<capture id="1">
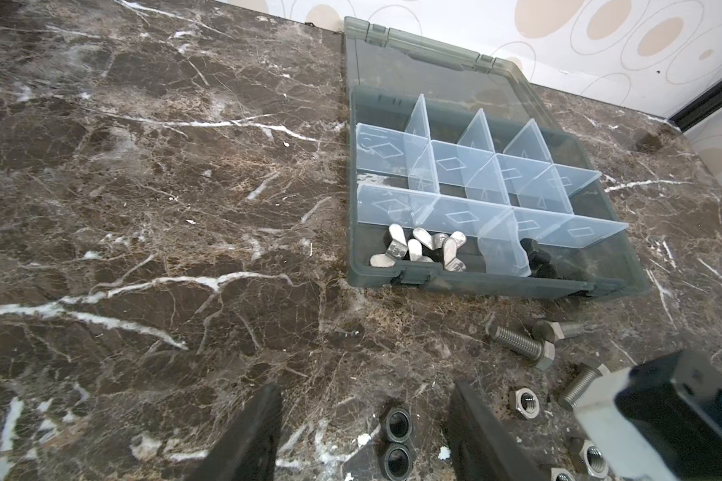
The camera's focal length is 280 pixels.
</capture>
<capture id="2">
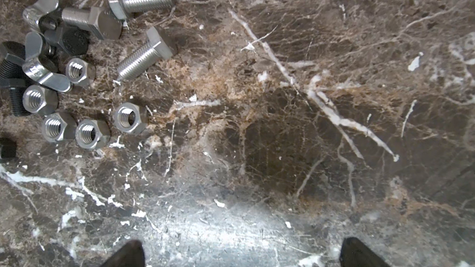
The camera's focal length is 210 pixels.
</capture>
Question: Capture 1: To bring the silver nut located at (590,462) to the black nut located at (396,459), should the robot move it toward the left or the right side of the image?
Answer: left

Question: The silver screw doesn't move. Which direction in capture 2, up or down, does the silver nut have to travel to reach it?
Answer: up

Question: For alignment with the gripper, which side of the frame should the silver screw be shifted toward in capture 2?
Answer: right

